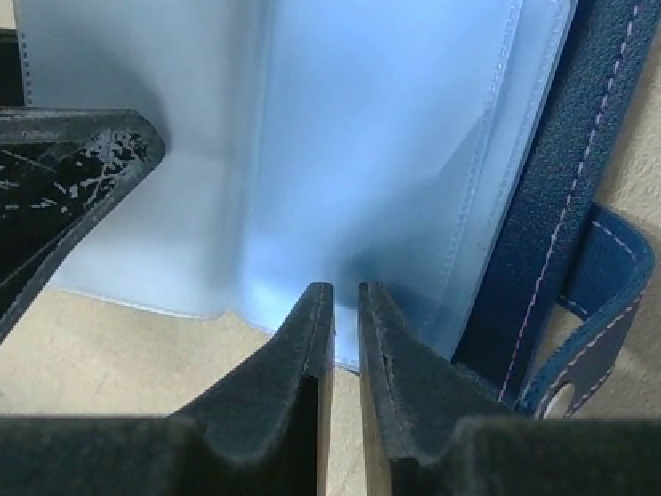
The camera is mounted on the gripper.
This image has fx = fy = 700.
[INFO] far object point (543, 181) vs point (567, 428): point (543, 181)
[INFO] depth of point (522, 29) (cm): 11
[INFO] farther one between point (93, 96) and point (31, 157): point (93, 96)
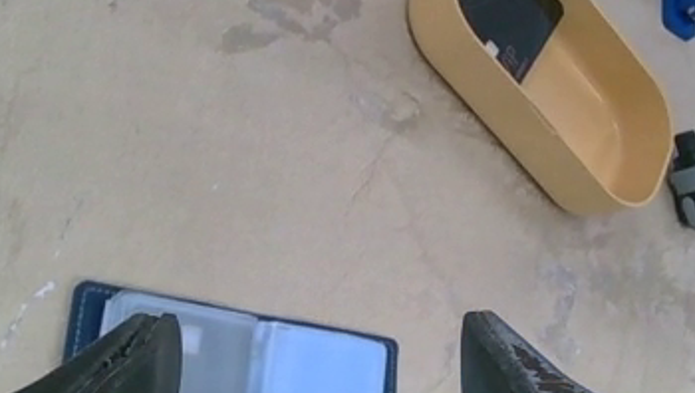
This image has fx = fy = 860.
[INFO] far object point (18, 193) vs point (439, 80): point (439, 80)
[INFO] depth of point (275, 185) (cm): 40
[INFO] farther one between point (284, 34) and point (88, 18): point (284, 34)
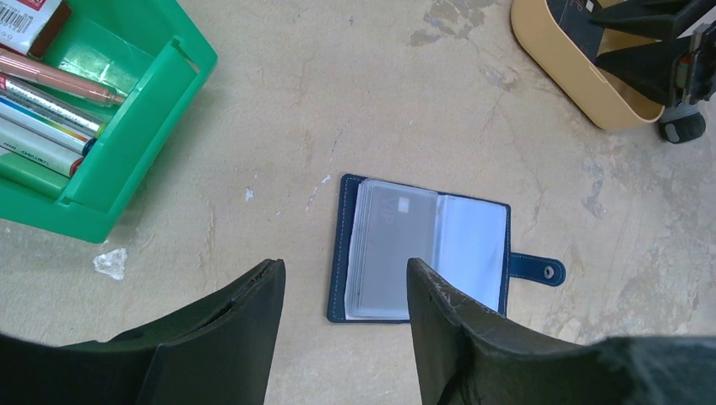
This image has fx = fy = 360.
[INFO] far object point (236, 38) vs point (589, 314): point (589, 314)
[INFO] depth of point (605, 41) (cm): 38
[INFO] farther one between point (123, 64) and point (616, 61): point (616, 61)
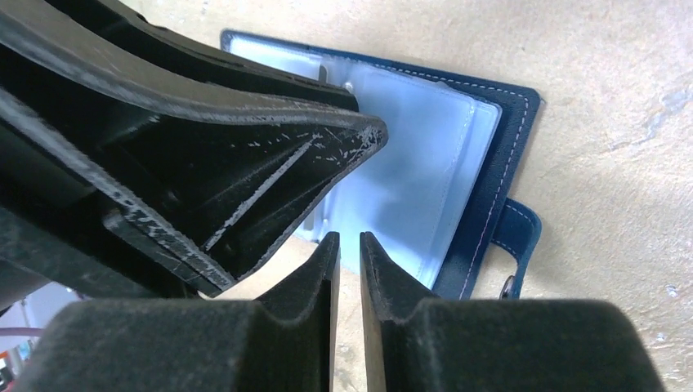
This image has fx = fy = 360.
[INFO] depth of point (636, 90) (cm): 11
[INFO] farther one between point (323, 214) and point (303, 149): point (323, 214)
